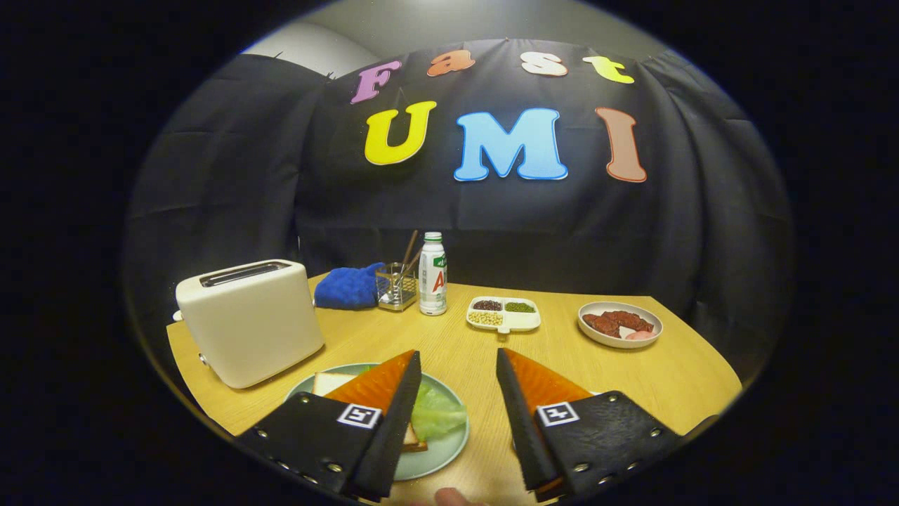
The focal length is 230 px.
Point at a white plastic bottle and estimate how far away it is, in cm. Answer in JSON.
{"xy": [432, 274], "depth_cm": 49.9}
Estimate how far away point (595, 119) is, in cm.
49.8
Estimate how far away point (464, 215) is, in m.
0.704
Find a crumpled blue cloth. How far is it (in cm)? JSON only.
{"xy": [345, 287], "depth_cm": 51.4}
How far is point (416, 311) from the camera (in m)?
0.535
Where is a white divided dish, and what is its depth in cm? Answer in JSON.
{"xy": [503, 314], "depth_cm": 48.4}
